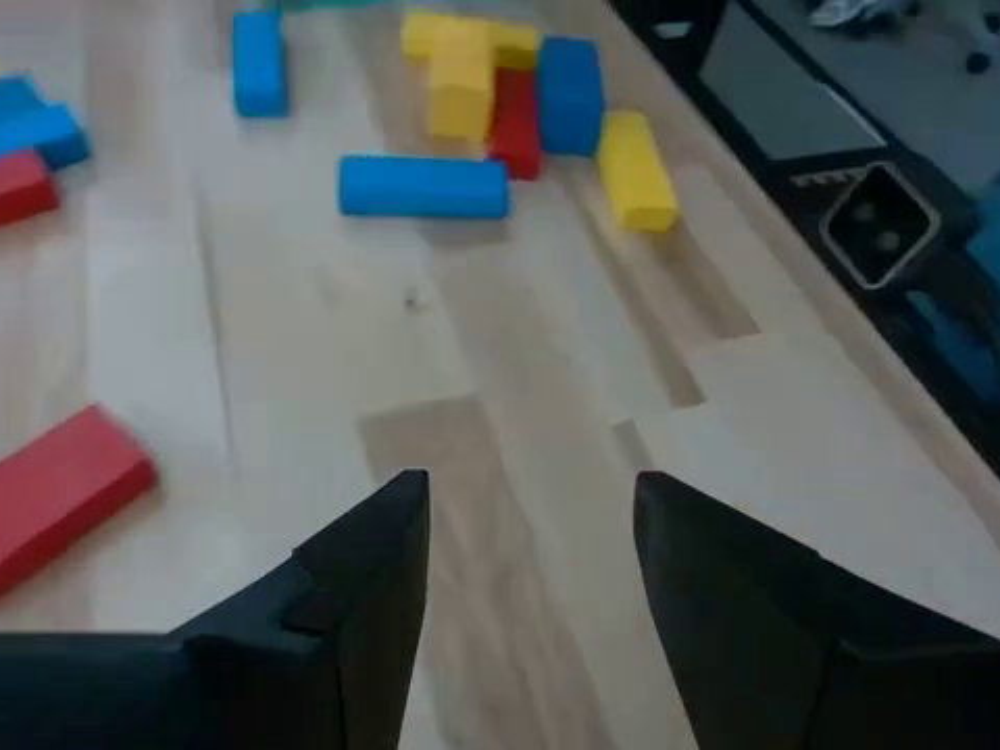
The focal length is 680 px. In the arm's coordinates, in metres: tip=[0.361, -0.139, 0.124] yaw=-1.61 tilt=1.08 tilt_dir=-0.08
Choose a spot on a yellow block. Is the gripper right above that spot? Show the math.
Yellow block: at (636, 178)
Where the gripper would land: (480, 706)
Offset right in the picture ≈ 0.072 m
Offset up in the picture ≈ 0.223 m
Picture right, in the arm's axes = (cos(yaw), sin(yaw)) = (cos(-1.61), sin(-1.61)) = (-0.039, -0.999)
Picture up, in the arm's axes = (-sin(yaw), cos(yaw)) = (0.999, -0.039)
Move = offset right · picture right + offset up · picture up = 0.072 · (-0.039, -0.999) + 0.223 · (0.999, -0.039) = (0.220, -0.081) m
New position = tip + move = (0.361, -0.139) + (0.220, -0.081) = (0.581, -0.220) m
Length of the move = √(0.220² + (-0.081)²) = 0.234 m
Lined up (within 0.02 m)? 0.234 ≥ 0.02, so no
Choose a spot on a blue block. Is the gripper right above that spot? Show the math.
Blue block: at (390, 186)
Where the gripper would land: (480, 706)
Offset right in the picture ≈ -0.041 m
Offset up in the picture ≈ 0.201 m
Picture right, in the arm's axes = (cos(yaw), sin(yaw)) = (cos(-1.61), sin(-1.61)) = (-0.039, -0.999)
Picture up, in the arm's axes = (-sin(yaw), cos(yaw)) = (0.999, -0.039)
Move = offset right · picture right + offset up · picture up = -0.041 · (-0.039, -0.999) + 0.201 · (0.999, -0.039) = (0.202, 0.033) m
New position = tip + move = (0.361, -0.139) + (0.202, 0.033) = (0.563, -0.106) m
Length of the move = √(0.202² + 0.033²) = 0.205 m
Lined up (within 0.02 m)? 0.205 ≥ 0.02, so no
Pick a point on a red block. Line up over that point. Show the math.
Red block: at (11, 519)
Where the gripper would land: (480, 706)
Offset right in the picture ≈ -0.137 m
Offset up in the picture ≈ 0.040 m
Picture right, in the arm's axes = (cos(yaw), sin(yaw)) = (cos(-1.61), sin(-1.61)) = (-0.039, -0.999)
Picture up, in the arm's axes = (-sin(yaw), cos(yaw)) = (0.999, -0.039)
Move = offset right · picture right + offset up · picture up = -0.137 · (-0.039, -0.999) + 0.040 · (0.999, -0.039) = (0.045, 0.135) m
New position = tip + move = (0.361, -0.139) + (0.045, 0.135) = (0.406, -0.004) m
Length of the move = √(0.045² + 0.135²) = 0.142 m
Lined up before moving (within 0.02 m)? 0.142 ≥ 0.02, so no
